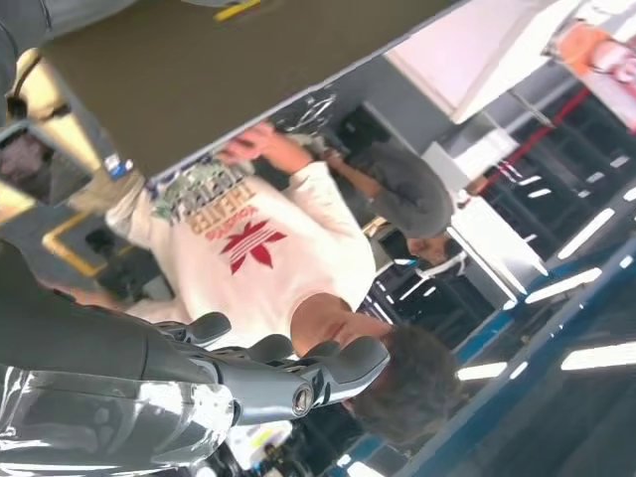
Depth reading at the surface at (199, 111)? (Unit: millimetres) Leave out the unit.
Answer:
289
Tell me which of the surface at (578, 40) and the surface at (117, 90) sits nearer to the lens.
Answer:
surface at (117, 90)
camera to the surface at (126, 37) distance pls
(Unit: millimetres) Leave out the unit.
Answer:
366
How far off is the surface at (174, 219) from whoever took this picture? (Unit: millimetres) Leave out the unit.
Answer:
867
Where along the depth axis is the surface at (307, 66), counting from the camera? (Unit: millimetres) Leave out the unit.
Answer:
307
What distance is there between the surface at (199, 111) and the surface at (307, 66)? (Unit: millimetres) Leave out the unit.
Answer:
84
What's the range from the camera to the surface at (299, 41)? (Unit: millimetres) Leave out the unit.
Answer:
329
